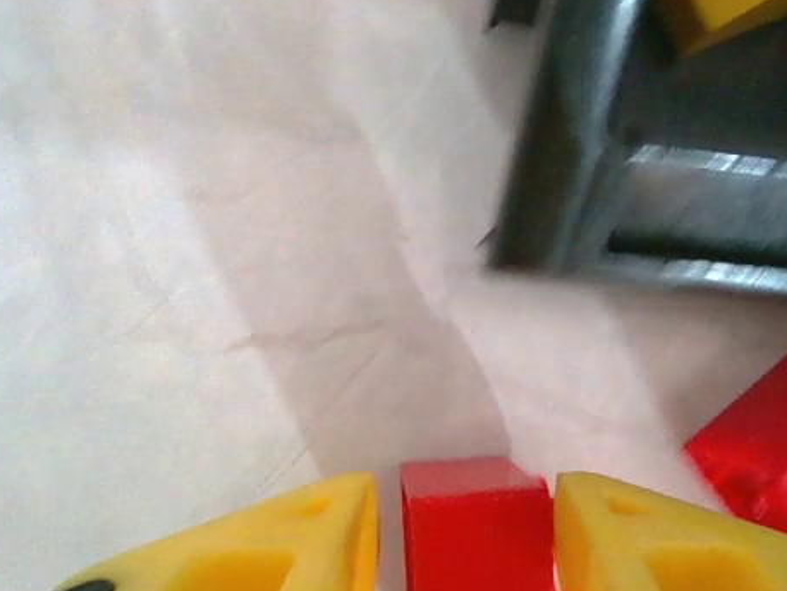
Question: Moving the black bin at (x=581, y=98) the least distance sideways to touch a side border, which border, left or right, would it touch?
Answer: right

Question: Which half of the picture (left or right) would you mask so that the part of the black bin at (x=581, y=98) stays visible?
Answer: left

